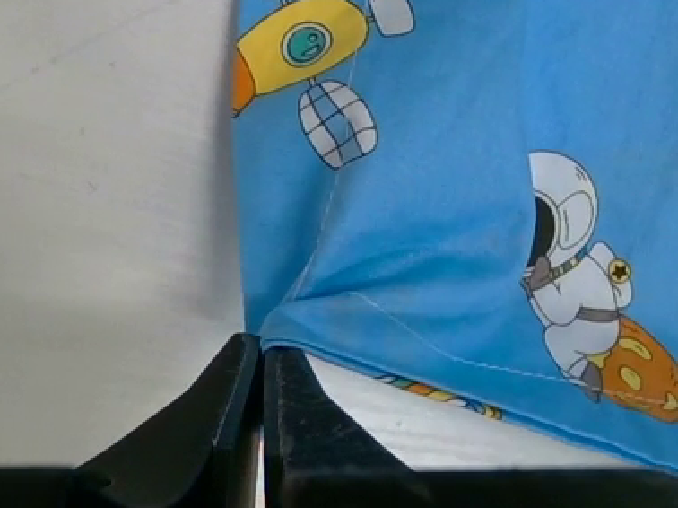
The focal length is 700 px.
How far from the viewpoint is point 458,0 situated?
0.161m

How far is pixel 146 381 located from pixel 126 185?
0.167 feet

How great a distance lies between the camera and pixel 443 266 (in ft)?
0.560

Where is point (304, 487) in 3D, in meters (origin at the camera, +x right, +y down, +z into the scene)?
(-0.002, 0.011, 0.033)

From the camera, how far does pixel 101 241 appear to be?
168 mm

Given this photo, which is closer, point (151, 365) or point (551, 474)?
point (551, 474)

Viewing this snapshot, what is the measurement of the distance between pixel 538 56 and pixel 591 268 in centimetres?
5.7

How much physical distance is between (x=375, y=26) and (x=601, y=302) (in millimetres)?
96

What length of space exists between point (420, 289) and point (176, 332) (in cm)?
6.3

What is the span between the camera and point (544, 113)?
17.4cm

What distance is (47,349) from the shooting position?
0.560ft

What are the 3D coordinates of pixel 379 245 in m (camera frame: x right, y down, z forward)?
(0.009, -0.002, 0.164)

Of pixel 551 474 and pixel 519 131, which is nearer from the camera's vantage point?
pixel 551 474

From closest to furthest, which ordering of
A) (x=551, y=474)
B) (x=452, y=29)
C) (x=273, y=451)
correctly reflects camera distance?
(x=551, y=474), (x=273, y=451), (x=452, y=29)

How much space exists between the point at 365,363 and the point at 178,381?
0.163 feet

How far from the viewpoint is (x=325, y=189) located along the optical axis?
0.524 feet

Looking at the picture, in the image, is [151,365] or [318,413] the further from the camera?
[151,365]

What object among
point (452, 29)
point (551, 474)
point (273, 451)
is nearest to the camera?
point (551, 474)

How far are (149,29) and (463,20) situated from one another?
0.234 ft

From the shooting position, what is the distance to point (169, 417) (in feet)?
0.315

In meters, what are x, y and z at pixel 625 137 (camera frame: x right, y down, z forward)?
(0.073, -0.030, 0.185)

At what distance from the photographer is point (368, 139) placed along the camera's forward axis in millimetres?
159

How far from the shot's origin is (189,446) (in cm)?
8.5
